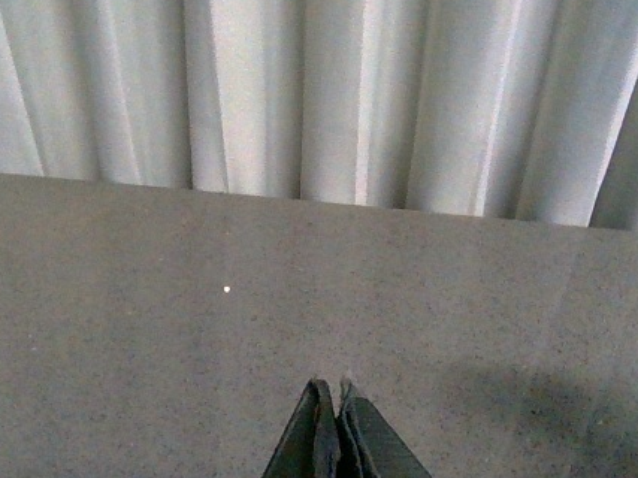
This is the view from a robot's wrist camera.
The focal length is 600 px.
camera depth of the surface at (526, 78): 0.673 meters.
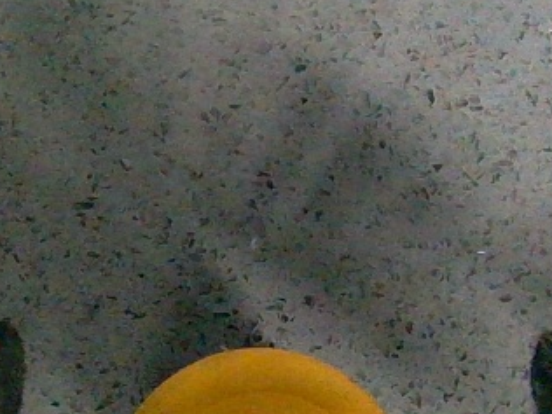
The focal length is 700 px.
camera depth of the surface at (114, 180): 0.172 meters.
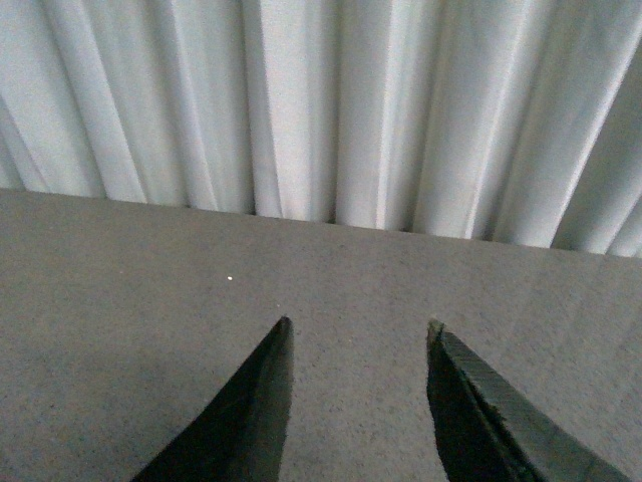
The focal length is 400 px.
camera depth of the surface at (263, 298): 0.521 meters.
